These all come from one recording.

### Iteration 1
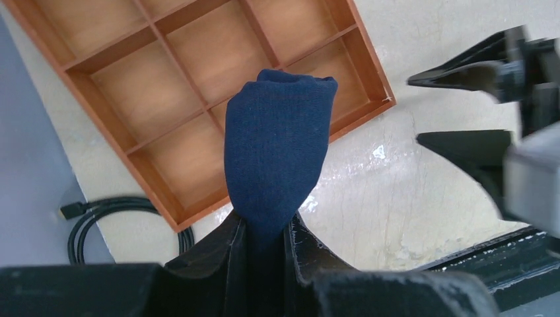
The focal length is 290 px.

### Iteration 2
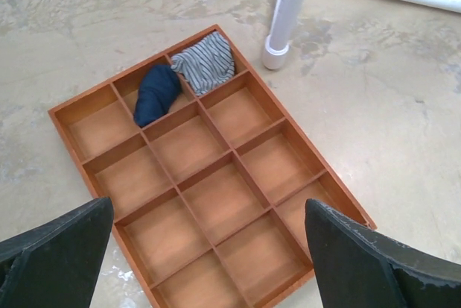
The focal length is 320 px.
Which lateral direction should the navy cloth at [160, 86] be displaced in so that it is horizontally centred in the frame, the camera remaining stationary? right
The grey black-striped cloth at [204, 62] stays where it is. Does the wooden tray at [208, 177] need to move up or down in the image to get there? up
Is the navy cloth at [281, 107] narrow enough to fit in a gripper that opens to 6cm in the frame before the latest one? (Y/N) Y
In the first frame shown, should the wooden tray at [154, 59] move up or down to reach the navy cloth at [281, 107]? down
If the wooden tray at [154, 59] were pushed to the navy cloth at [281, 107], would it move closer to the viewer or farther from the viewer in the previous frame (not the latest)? closer
